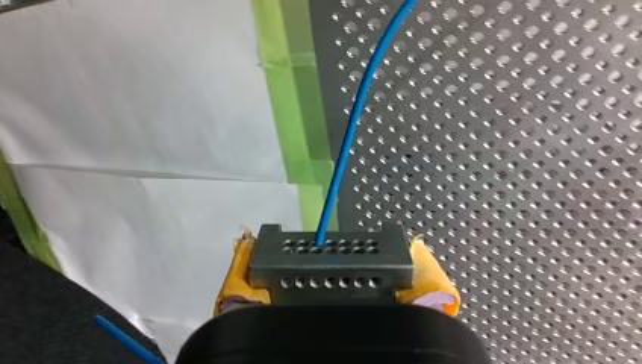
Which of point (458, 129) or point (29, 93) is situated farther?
point (29, 93)

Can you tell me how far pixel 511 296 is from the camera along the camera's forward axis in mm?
462

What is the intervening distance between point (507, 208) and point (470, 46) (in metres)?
0.151

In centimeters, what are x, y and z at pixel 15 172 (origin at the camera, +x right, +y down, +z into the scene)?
(-38.5, -2.8, 57.4)

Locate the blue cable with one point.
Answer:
(344,152)

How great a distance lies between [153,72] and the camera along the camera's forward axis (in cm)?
45.2

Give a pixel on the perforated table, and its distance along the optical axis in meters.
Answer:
(529, 188), 0.404 meters

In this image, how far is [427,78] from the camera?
38.2cm

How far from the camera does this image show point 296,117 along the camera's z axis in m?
0.431

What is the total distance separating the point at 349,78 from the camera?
0.400 metres

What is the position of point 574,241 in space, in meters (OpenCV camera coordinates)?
(0.229, 0.043, 0.417)

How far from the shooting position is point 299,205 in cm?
47.8

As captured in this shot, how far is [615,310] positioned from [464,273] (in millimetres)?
143

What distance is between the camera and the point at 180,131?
47.8cm

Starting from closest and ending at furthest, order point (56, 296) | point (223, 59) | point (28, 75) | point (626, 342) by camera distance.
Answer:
point (223, 59) → point (626, 342) → point (28, 75) → point (56, 296)

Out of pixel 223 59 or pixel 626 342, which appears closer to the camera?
pixel 223 59

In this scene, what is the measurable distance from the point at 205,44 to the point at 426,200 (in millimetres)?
253

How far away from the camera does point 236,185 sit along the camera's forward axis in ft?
1.606

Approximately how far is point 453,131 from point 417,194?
0.233 feet

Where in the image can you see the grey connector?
[330,266]
